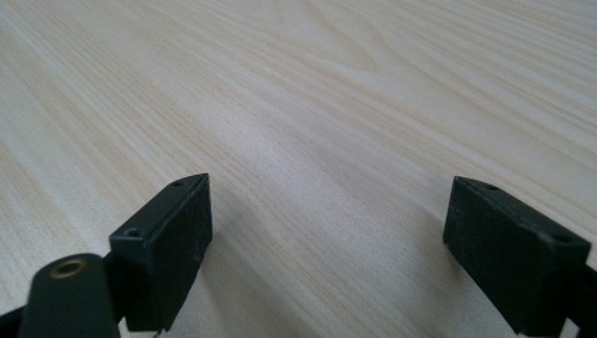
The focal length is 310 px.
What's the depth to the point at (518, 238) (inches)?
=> ~2.4 inches.
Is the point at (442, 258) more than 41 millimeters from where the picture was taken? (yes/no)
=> Yes.
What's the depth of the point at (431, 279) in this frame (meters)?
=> ~0.097 meters.
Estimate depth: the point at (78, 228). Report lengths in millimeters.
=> ~105 millimeters.
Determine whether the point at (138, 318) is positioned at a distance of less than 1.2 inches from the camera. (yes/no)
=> No.
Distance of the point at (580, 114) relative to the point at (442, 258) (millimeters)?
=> ~92 millimeters.
